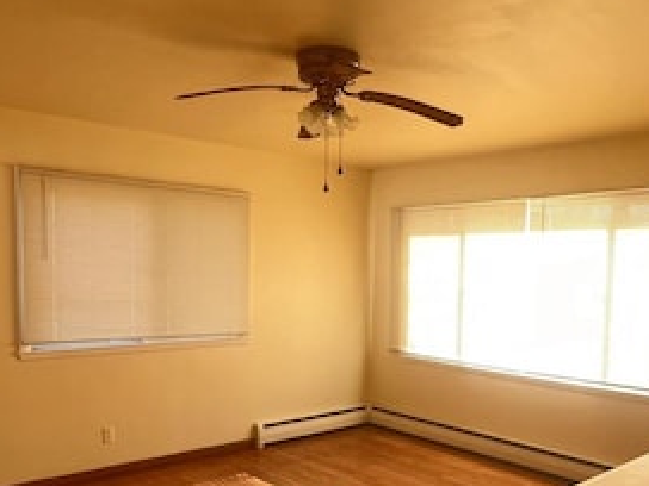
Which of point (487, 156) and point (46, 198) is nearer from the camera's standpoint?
point (46, 198)

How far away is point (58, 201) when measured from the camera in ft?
14.2

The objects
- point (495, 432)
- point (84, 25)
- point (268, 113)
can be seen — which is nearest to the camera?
point (84, 25)

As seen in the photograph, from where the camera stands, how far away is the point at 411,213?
5782 millimetres

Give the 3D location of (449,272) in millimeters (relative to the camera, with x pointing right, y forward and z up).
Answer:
(1137, 5414, -295)

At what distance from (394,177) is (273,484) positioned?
121 inches

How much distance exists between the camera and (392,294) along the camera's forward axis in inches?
235

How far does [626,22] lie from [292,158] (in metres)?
3.50

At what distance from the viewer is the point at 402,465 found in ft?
15.5

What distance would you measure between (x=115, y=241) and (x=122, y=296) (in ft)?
1.30

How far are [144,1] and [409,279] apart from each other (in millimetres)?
3878

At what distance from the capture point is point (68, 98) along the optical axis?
3.92 meters

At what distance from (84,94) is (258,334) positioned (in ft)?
7.82

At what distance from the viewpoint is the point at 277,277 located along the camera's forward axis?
549cm

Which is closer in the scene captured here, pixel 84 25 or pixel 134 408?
pixel 84 25

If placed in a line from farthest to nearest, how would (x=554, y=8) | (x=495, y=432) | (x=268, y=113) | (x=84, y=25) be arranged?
(x=495, y=432) > (x=268, y=113) > (x=84, y=25) > (x=554, y=8)

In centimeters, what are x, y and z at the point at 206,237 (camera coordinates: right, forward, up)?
(-91, 502, 1)

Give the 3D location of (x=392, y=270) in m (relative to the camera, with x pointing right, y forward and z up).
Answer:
(0.69, 5.97, -0.30)

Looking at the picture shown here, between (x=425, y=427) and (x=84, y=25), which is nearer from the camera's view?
(x=84, y=25)

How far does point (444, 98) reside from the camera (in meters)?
3.55

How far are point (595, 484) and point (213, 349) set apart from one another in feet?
12.7

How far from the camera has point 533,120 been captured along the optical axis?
3.94 metres

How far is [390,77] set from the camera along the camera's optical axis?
3200mm
